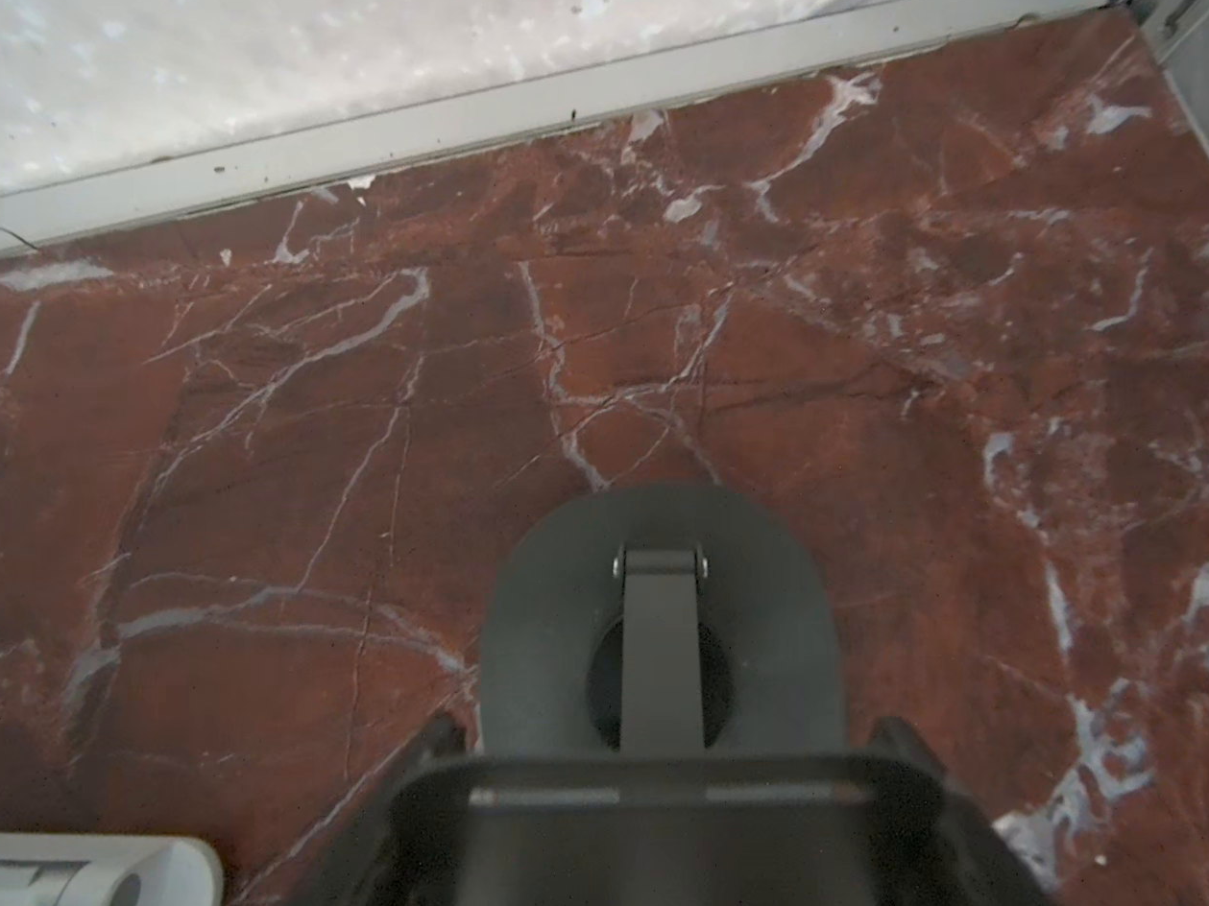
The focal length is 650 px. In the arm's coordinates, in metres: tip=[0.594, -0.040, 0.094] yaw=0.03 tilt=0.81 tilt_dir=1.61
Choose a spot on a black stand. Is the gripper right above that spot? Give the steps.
Black stand: pixel (547, 642)
Spot straight below the gripper: (651, 693)
Error right in the picture ≈ -0.024 m
Error up in the picture ≈ 0.013 m
Picture right, in the arm's axes = (cos(yaw), sin(yaw)) = (cos(0.03), sin(0.03)) = (1.000, 0.030)
Picture up, in the arm's axes = (-sin(yaw), cos(yaw)) = (-0.030, 1.000)
Move = error right · picture right + error up · picture up = -0.024 · (1.000, 0.030) + 0.013 · (-0.030, 1.000) = (-0.024, 0.012) m
New position = tip + move = (0.594, -0.040) + (-0.024, 0.012) = (0.570, -0.028) m
Length of the move = √((-0.024)² + 0.012²) = 0.027 m
Lined up (within 0.02 m)? 0.027 ≥ 0.02, so no
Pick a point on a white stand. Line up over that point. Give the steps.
White stand: pixel (58, 892)
Spot straight below the gripper: (651, 693)
Error right in the picture ≈ -0.121 m
Error up in the picture ≈ -0.032 m
Picture right, in the arm's axes = (cos(yaw), sin(yaw)) = (cos(0.03), sin(0.03)) = (1.000, 0.030)
Picture up, in the arm's axes = (-sin(yaw), cos(yaw)) = (-0.030, 1.000)
Move = error right · picture right + error up · picture up = -0.121 · (1.000, 0.030) + (-0.032) · (-0.030, 1.000) = (-0.120, -0.036) m
New position = tip + move = (0.594, -0.040) + (-0.120, -0.036) = (0.474, -0.076) m
Length of the move = √((-0.120)² + (-0.036)²) = 0.125 m
Lined up before the move (within 0.02 m)? 0.125 ≥ 0.02, so no
